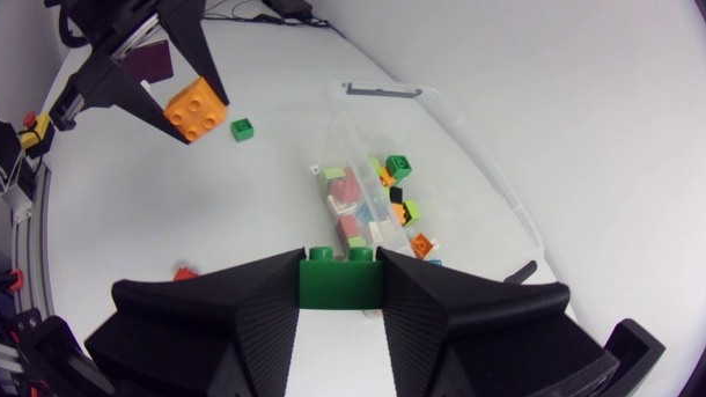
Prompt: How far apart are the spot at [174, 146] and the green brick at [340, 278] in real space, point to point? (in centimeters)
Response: Estimated: 41.9 centimeters.

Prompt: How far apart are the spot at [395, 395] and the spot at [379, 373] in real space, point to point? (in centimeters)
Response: Estimated: 4.2 centimeters.

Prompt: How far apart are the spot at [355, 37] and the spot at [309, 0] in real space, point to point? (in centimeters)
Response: Estimated: 34.7 centimeters.

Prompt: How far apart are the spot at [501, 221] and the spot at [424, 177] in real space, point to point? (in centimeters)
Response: Estimated: 14.9 centimeters.

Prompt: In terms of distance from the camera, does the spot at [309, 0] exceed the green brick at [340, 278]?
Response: Yep.

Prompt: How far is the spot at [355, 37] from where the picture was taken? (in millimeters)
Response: That's 748 millimeters.

